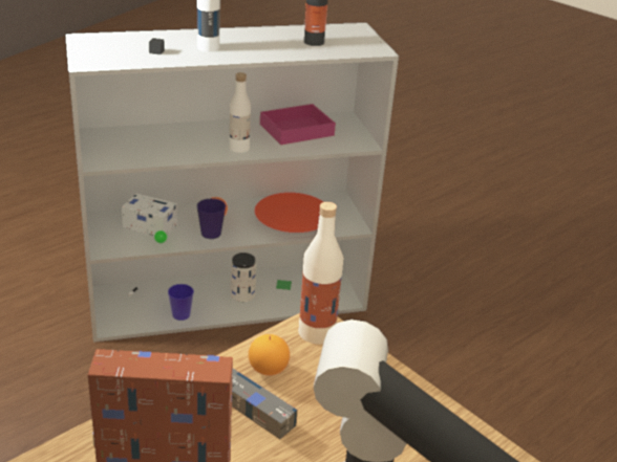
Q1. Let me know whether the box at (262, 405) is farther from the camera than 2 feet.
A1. Yes.

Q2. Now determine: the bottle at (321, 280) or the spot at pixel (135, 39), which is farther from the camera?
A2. The spot at pixel (135, 39).

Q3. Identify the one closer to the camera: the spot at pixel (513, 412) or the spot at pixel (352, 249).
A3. The spot at pixel (513, 412).

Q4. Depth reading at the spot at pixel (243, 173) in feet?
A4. Around 9.0 feet.

